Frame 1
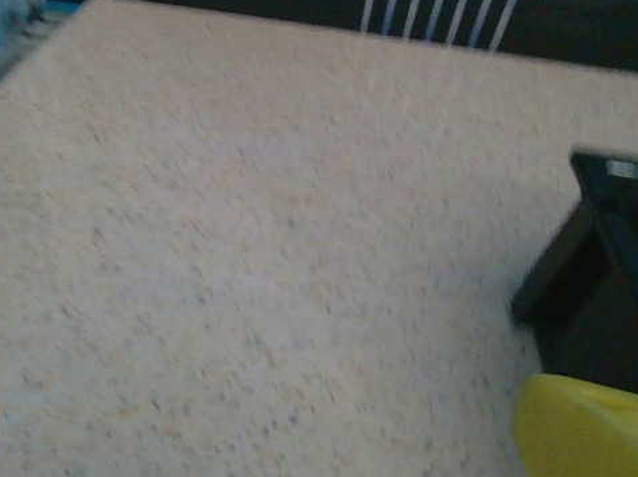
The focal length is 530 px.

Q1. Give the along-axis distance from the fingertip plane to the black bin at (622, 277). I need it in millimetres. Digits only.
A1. 78

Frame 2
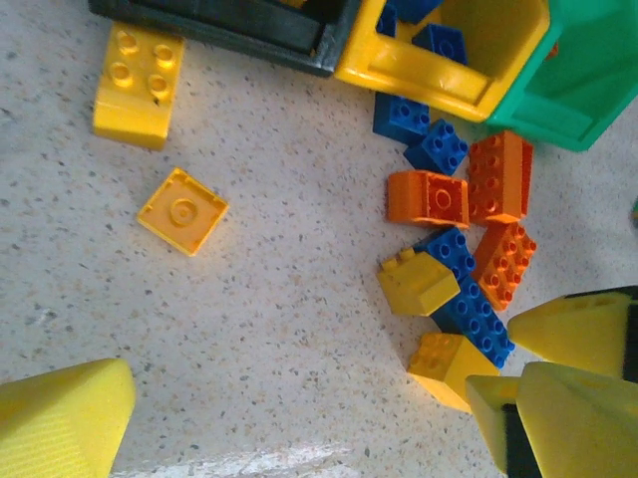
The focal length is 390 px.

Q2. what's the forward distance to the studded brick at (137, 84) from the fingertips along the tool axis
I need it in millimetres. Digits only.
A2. 122

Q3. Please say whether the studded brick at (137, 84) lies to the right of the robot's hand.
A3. No

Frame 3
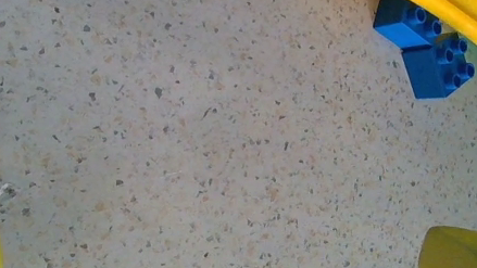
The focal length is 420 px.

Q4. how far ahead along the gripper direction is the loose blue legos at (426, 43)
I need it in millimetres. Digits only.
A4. 165

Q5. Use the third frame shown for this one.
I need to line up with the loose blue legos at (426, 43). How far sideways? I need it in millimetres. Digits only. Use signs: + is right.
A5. +125

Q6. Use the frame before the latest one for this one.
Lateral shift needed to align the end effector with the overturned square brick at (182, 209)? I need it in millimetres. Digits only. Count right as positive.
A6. -69

